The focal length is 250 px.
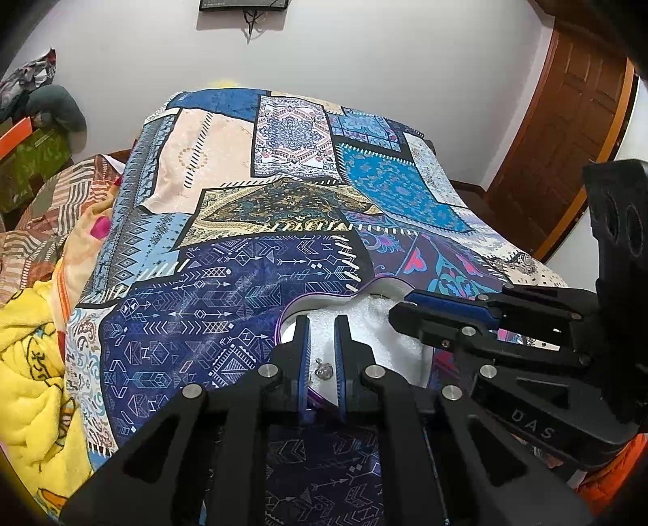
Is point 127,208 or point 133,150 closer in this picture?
point 127,208

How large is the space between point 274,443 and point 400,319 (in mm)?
103

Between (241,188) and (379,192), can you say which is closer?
(241,188)

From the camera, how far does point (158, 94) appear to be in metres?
0.820

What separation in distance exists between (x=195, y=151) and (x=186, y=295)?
32.9 centimetres

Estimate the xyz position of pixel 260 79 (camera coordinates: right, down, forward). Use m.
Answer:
(-0.320, -0.896, 0.964)

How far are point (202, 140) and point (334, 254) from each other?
0.366 meters

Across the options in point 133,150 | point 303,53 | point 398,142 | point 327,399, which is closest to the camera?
point 327,399

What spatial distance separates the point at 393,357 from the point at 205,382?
0.381 feet

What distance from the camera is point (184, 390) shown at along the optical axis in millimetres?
62

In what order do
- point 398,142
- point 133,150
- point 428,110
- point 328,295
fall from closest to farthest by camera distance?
point 328,295, point 133,150, point 398,142, point 428,110

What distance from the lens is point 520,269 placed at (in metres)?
0.309

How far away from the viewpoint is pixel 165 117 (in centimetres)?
35.4

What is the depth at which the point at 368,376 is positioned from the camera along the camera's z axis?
7.6 cm

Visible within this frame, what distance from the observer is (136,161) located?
11.97 inches

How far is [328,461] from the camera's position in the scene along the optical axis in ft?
0.370

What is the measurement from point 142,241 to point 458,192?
7.076 ft

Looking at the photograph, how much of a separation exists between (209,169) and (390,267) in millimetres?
333

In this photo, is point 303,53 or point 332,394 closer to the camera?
point 332,394

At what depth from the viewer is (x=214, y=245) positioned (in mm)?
188

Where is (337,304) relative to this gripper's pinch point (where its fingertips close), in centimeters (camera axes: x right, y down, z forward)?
(0.9, -0.6, 3.0)

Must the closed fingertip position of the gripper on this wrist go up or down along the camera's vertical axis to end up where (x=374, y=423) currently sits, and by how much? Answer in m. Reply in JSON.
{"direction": "down", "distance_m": 0.017}

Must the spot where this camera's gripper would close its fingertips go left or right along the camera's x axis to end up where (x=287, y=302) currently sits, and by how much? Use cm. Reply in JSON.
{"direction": "left", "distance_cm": 2.6}

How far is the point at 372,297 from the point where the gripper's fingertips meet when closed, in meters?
0.052

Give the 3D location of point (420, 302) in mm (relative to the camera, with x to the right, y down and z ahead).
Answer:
(56, 25, 139)

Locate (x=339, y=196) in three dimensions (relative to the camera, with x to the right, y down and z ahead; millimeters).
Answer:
(19, -86, 323)

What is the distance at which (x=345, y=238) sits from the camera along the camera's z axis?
21.7 centimetres
